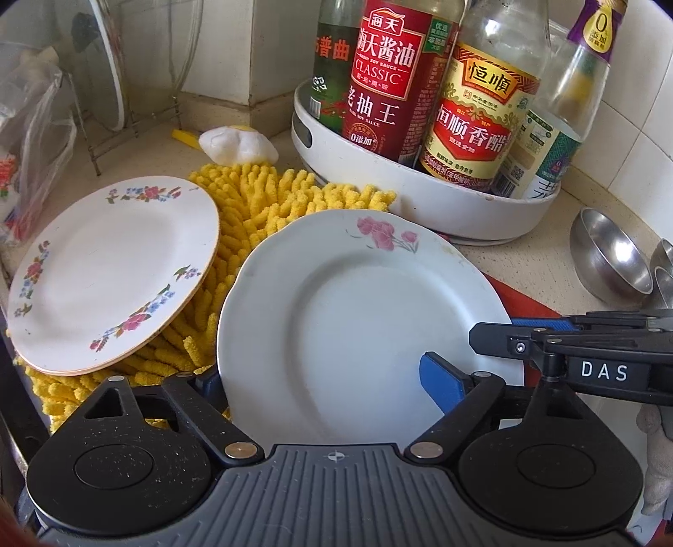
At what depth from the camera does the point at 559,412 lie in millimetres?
73

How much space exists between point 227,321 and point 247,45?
27.2cm

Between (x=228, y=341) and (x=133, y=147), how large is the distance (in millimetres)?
307

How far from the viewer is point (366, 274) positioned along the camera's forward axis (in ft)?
0.547

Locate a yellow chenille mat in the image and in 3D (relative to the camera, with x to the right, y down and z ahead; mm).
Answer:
(261, 202), at (-53, -58, 216)

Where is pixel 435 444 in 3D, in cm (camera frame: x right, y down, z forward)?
(2.3, 3.7, 6.2)

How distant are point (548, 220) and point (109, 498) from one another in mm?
421

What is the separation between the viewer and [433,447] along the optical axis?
0.202ft

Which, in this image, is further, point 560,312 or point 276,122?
point 276,122

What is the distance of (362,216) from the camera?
0.174 metres

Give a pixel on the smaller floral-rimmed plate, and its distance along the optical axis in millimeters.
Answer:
[114,269], 167 millimeters

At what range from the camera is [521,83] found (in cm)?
13.8

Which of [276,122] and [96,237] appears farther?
[276,122]

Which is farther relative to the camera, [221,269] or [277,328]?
[221,269]

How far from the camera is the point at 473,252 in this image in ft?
0.806

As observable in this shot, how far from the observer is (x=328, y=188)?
229 mm

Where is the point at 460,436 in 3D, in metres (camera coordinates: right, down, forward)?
(0.030, 0.036, 0.065)

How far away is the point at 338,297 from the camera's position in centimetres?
15.5

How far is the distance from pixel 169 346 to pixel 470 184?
220 mm
